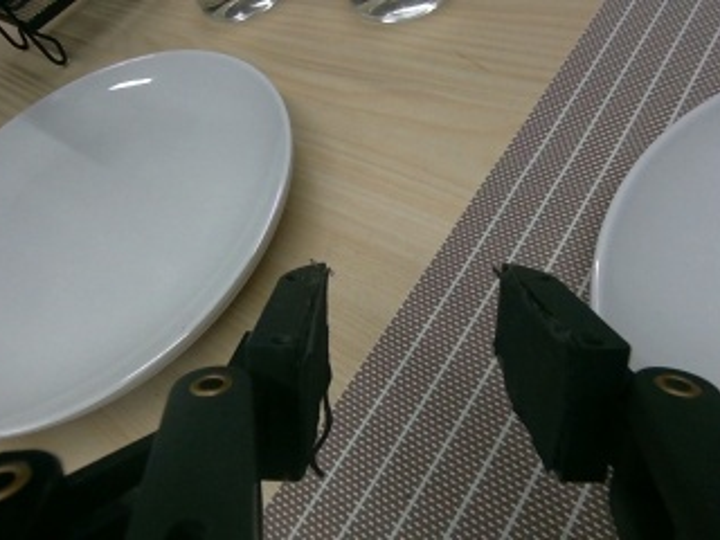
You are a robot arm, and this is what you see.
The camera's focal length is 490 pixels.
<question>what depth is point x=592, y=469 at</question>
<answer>7.3 centimetres</answer>
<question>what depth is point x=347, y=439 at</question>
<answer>15.6 centimetres</answer>
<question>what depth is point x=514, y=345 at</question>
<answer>8.8 centimetres</answer>
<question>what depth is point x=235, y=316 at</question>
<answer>19.2 centimetres</answer>
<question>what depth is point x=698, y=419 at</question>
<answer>6.0 centimetres</answer>
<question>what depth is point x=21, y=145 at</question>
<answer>26.9 centimetres</answer>
